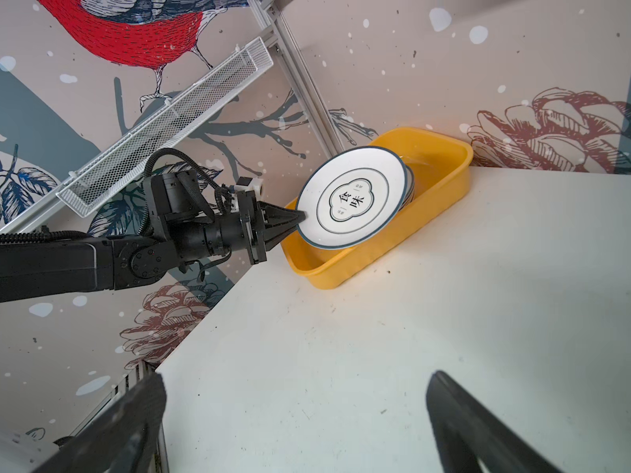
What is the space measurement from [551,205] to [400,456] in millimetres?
364

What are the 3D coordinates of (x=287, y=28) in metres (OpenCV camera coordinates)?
(-0.067, -0.456, 0.610)

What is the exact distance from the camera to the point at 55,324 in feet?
1.653

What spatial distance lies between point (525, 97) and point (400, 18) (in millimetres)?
226

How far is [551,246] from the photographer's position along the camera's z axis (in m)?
0.356

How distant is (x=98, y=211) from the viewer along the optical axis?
0.507 m

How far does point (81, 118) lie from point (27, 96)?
0.074m

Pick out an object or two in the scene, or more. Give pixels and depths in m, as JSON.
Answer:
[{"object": "glossy round white plate", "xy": [351, 203], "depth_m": 0.412}]

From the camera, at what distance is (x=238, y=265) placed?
0.713 meters

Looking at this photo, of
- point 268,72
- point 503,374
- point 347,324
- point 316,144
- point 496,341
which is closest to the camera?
point 503,374

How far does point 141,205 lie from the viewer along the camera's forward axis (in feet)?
1.797

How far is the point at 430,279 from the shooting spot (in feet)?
1.321

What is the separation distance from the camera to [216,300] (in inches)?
27.58

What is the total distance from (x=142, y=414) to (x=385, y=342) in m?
0.342

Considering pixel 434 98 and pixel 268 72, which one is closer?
pixel 434 98

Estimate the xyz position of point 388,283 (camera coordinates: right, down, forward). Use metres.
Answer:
(0.114, 0.070, 0.433)

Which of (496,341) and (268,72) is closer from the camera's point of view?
(496,341)

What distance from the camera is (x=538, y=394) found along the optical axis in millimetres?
272
